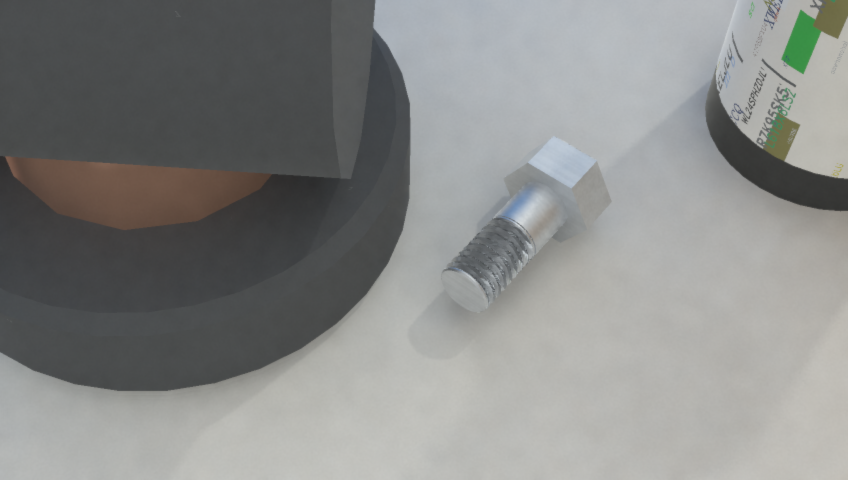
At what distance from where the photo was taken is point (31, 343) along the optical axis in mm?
273

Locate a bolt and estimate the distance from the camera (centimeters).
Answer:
(533,214), 30.0 centimeters

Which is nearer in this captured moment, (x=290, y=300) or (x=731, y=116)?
(x=290, y=300)

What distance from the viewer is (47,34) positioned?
211mm

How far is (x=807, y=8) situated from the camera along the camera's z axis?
0.925 ft

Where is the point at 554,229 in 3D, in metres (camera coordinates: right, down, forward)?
(0.036, -0.003, 0.305)

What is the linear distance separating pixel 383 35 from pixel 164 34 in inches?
6.53

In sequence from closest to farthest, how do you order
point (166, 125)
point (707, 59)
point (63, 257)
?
point (166, 125) → point (63, 257) → point (707, 59)

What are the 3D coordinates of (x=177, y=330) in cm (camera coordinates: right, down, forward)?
(-5.9, 2.1, 26.3)

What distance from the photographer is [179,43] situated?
0.210 m

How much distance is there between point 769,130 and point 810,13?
4.3 centimetres

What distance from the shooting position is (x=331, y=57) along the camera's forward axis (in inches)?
8.28

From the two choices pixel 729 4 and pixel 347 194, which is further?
pixel 729 4

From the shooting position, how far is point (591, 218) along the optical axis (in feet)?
1.008

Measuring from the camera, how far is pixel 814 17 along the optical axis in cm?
28.2

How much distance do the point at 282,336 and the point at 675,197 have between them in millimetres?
126

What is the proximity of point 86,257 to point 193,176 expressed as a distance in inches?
1.33

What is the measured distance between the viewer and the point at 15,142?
238mm
